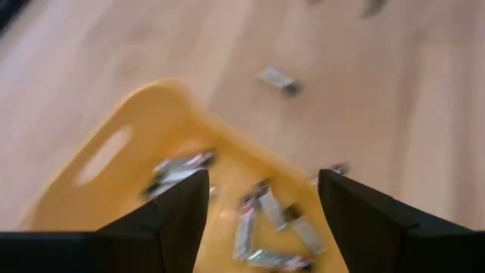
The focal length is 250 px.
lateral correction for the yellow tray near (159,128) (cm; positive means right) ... -9
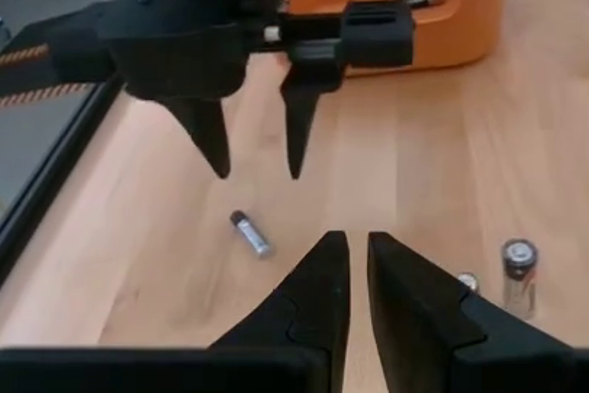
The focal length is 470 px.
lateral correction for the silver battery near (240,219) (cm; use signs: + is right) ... -7
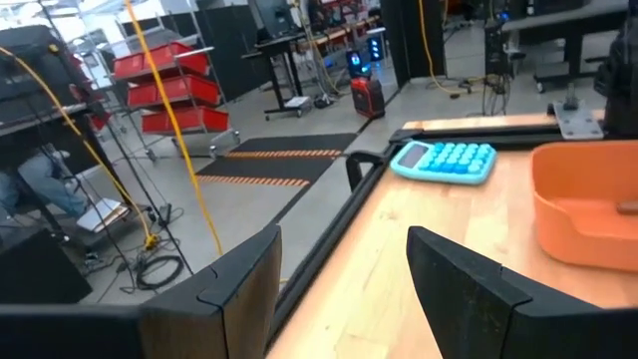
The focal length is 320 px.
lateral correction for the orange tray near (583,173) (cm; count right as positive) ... 30
